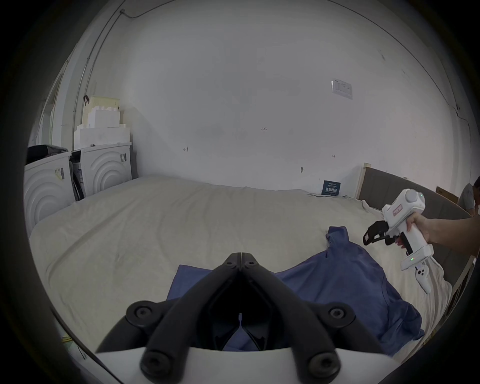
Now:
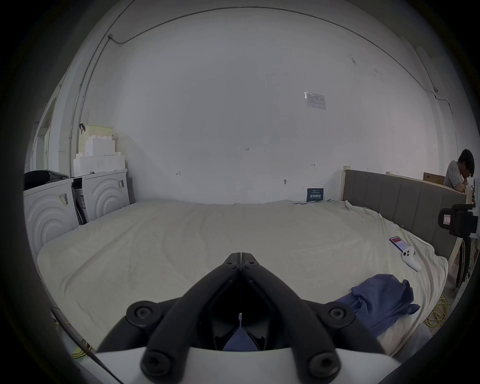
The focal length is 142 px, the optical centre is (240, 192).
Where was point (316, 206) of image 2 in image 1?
[332, 201]
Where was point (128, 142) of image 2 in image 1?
[135, 114]
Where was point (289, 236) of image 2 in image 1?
[305, 234]
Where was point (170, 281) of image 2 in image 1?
[161, 279]
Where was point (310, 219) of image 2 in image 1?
[327, 215]
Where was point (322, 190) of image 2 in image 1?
[338, 184]
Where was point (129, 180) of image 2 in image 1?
[132, 154]
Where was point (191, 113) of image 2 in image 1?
[205, 86]
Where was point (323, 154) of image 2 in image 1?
[344, 146]
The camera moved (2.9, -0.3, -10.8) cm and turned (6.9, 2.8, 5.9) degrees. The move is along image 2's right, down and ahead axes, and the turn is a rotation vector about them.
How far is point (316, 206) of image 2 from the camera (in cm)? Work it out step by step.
In image 1: (332, 201)
Lens distortion: too large to triangulate
Estimated depth: about 102.4 cm
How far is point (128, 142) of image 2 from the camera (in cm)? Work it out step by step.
In image 1: (135, 114)
Lens distortion: too large to triangulate
Estimated depth: about 120.6 cm
